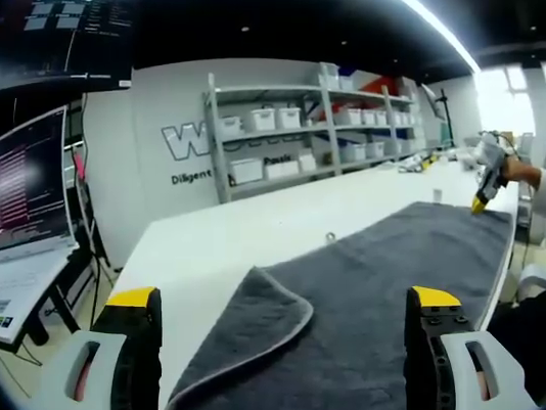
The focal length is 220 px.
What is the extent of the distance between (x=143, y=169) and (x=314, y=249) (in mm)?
2665

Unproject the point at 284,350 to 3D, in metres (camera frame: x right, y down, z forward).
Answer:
(0.011, 0.155, 0.194)

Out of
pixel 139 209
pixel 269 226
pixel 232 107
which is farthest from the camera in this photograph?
pixel 232 107

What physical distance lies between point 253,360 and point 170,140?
283.4 centimetres

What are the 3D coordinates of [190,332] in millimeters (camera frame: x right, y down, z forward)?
(-110, 170, 237)

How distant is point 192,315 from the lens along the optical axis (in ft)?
0.905

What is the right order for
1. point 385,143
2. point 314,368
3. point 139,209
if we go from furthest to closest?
point 385,143, point 139,209, point 314,368

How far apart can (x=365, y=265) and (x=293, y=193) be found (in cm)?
79.1

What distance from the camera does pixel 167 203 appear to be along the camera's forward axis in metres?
2.551

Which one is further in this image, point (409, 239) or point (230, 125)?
point (230, 125)

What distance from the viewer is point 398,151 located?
10.850 feet

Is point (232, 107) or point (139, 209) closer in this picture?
point (139, 209)

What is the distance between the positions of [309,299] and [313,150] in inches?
129.54

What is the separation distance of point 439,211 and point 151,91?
3.179 metres

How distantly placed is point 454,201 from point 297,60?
365.8 centimetres

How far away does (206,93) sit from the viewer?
2.627 metres

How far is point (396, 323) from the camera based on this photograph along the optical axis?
0.615ft

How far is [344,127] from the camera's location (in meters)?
2.883

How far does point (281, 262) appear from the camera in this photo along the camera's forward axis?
1.338 ft

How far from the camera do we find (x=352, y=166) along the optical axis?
10.037 ft

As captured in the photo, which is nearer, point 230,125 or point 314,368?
point 314,368

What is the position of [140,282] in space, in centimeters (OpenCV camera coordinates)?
(-28.9, 17.2, 38.8)

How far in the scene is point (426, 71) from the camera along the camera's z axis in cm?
364.9
